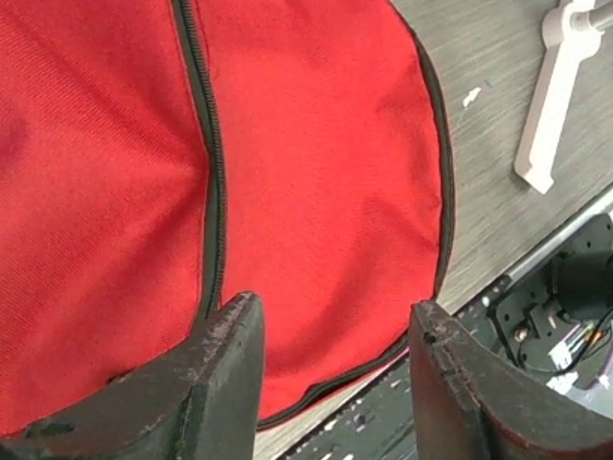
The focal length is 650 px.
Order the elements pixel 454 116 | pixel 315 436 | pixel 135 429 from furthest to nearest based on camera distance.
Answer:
1. pixel 454 116
2. pixel 315 436
3. pixel 135 429

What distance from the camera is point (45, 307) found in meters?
0.26

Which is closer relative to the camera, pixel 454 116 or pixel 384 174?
pixel 384 174

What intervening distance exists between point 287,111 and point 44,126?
0.14 meters

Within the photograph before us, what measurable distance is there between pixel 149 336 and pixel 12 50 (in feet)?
0.41

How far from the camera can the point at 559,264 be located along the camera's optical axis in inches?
22.97

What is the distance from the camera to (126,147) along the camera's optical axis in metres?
0.26

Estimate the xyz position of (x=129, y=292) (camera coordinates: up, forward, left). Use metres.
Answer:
(-0.026, 0.271, 0.072)

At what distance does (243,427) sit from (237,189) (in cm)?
23.1

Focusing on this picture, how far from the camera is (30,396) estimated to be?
261 millimetres

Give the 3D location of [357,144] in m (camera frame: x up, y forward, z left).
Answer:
(0.052, 0.396, -0.032)

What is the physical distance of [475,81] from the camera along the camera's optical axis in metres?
0.58

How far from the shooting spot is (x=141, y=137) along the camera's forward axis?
267mm

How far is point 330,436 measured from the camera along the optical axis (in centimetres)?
46.2

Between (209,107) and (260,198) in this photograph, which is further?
(260,198)

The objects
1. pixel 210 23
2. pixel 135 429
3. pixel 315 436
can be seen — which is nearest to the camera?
pixel 135 429

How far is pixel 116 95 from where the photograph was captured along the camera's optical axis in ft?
0.89

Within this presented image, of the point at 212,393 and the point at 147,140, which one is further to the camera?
the point at 147,140

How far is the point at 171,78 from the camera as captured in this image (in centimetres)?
27.4

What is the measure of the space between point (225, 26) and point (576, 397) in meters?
0.47

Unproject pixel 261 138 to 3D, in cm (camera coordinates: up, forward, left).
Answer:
(4.9, 35.1, 2.4)

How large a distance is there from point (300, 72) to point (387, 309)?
0.15m

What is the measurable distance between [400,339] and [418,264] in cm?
4.9
